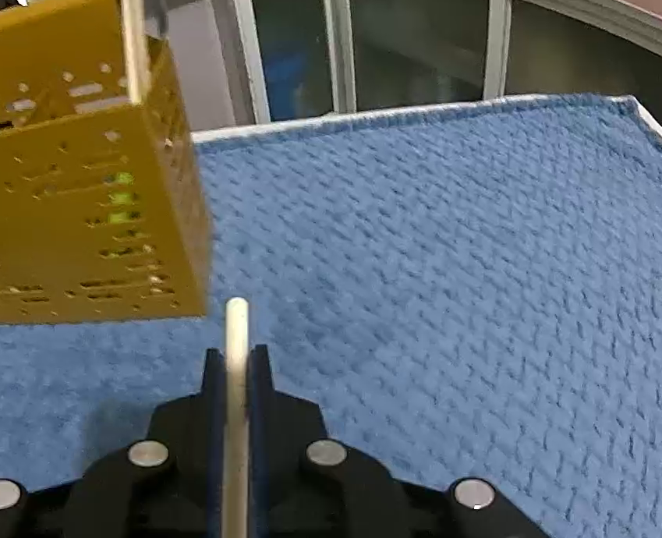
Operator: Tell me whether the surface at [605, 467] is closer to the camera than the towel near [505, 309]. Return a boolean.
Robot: true
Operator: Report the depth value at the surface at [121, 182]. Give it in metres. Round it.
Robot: 0.19 meters
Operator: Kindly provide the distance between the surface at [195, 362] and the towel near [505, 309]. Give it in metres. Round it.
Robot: 0.17 meters
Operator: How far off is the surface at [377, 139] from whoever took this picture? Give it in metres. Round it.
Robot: 0.36 meters
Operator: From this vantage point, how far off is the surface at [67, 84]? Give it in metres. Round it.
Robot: 0.22 meters
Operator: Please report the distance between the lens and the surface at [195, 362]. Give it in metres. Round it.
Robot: 0.23 meters
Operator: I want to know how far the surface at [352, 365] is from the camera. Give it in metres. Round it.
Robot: 0.23 meters
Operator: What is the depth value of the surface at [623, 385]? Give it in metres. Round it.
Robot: 0.21 meters
